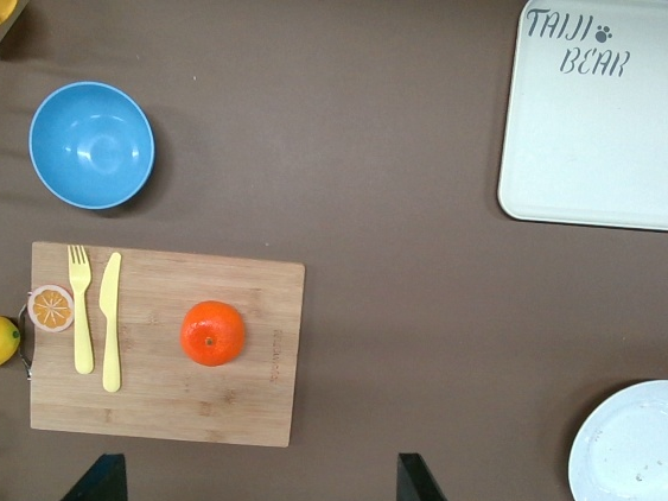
1. the orange at <212, 331>, width
Answer in centimetres.
Approx. 7.2 cm
2. the blue bowl at <91, 137>, width
Answer in centimetres.
Approx. 13.2 cm
